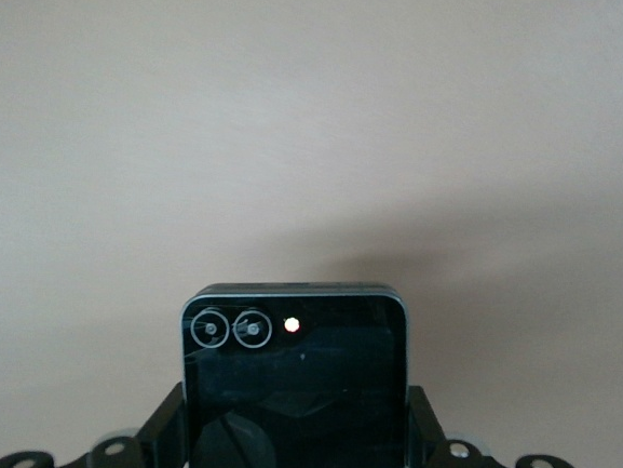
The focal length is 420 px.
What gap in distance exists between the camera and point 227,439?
0.458 feet

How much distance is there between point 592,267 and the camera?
0.885 ft

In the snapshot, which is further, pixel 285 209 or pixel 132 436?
pixel 285 209

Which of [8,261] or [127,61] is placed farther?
[8,261]

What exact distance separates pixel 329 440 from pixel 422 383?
16.8 cm

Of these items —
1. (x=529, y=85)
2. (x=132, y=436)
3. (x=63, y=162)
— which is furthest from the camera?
(x=63, y=162)

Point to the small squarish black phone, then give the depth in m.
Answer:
[293,356], 0.137 m

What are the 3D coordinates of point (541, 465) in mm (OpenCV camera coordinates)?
(55, 55, 97)

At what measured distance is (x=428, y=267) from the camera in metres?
0.28

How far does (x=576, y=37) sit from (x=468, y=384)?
0.23 meters

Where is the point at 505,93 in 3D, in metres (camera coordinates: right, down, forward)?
(0.123, -0.089, 0.261)

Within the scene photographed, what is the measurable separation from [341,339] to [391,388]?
2.3cm

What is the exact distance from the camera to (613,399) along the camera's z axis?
0.917 feet

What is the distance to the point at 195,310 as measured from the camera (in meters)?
0.14

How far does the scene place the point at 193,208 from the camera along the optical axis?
11.03 inches

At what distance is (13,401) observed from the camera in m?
0.30

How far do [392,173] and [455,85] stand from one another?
0.07 meters

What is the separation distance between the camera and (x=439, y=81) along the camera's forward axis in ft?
0.86
